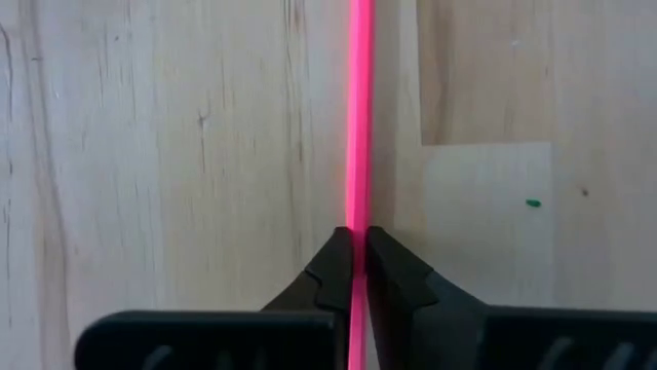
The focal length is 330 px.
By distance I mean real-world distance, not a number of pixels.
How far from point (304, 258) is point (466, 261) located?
0.047 metres

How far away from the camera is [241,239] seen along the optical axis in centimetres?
9.8

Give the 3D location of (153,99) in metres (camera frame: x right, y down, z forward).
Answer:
(-0.051, -0.026, 0.095)

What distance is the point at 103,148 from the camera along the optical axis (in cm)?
9.7

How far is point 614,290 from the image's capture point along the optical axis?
0.316ft

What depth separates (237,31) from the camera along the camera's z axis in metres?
0.093

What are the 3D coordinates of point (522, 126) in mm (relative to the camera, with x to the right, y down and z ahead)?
(54, -17, 94)

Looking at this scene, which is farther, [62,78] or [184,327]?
[62,78]

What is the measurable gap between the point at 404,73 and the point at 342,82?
18mm

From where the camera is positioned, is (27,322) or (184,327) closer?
(184,327)

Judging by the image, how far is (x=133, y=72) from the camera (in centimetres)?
9.5

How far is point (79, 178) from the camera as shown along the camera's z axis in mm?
97

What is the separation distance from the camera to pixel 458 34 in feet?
0.302

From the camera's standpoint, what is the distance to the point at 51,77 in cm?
9.5

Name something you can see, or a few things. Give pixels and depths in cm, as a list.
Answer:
- pencil (358, 123): 9.3 cm

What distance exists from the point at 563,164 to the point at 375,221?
0.184ft

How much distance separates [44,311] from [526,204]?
5.82 inches
